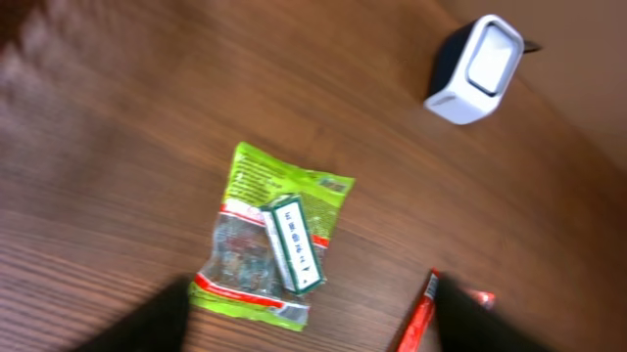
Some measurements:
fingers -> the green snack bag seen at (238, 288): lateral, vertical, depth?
69 mm to the left, 150 mm down and 147 mm forward
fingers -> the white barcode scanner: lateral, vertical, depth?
217 mm to the right, 40 mm up and 367 mm forward
